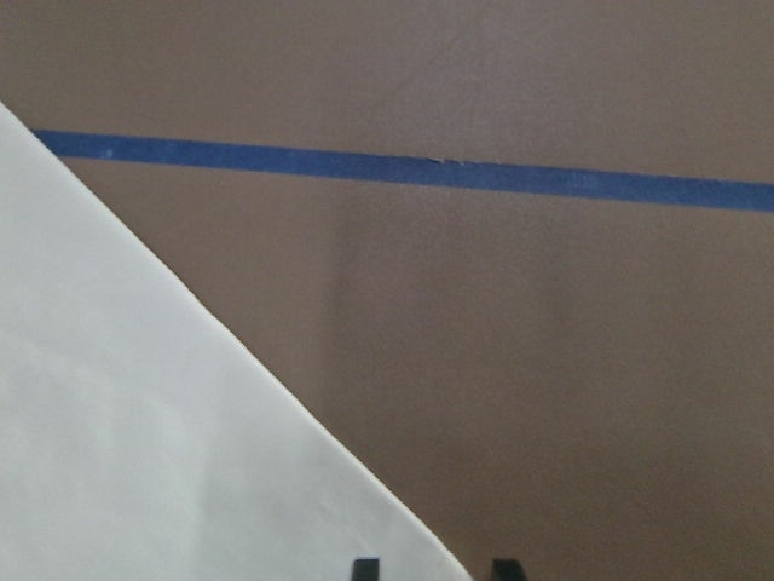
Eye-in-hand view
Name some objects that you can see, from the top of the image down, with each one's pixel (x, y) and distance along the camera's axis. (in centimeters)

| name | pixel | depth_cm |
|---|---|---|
| blue tape | [403, 170] | 19.2 |
| white cloth | [140, 439] | 17.1 |

